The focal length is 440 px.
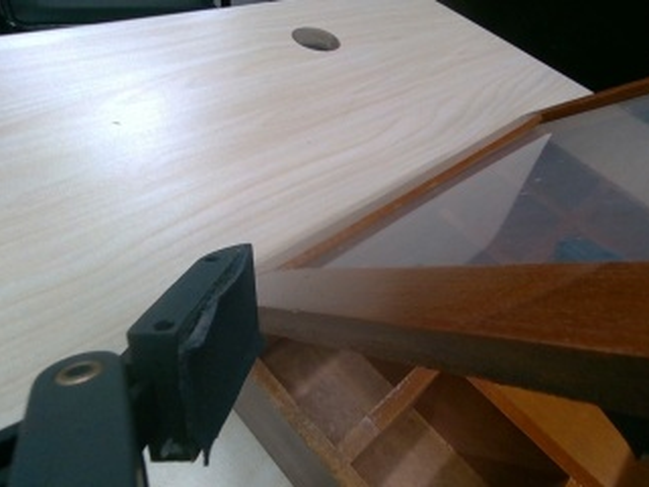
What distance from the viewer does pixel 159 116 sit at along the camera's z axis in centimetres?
32.3

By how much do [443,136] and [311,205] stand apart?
153 mm

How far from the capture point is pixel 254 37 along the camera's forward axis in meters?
0.425

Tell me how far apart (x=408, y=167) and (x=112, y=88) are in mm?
226

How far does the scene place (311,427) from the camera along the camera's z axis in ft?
0.479

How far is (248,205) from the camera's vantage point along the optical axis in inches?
11.05

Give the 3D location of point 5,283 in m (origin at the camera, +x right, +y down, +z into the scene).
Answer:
(-0.152, 0.019, 0.222)

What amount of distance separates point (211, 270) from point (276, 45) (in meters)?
0.389

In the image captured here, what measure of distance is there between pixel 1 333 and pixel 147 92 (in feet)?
0.665

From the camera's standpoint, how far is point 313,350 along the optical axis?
0.221 meters

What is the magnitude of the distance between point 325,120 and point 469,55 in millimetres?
245

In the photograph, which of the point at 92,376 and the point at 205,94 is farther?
the point at 205,94

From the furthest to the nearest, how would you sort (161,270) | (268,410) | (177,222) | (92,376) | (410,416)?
(177,222) → (161,270) → (410,416) → (268,410) → (92,376)

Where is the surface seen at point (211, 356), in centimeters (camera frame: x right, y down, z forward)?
(-1.8, 1.9, 7.5)

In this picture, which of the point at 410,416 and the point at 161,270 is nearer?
the point at 410,416

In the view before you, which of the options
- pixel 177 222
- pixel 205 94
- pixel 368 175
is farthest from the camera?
pixel 205 94

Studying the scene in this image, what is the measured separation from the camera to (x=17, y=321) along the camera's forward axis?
21.1cm

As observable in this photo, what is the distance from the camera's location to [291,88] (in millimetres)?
379

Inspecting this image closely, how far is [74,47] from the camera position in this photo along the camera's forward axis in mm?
361

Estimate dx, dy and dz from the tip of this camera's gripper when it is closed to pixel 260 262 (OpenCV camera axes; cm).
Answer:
(-5.5, 0.3, 14.2)

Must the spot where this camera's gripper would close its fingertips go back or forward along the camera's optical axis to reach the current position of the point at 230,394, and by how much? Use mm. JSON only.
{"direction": "back", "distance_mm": 31}

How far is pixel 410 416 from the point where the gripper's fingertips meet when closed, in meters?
0.120

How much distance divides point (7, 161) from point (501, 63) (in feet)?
1.575

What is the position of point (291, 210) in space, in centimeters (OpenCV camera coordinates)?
(-2.1, -2.1, 28.4)

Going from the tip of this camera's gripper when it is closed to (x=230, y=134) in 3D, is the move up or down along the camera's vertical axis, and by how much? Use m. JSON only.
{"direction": "up", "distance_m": 0.086}

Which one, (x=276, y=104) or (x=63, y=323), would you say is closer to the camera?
(x=63, y=323)

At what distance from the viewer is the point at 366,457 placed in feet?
0.623
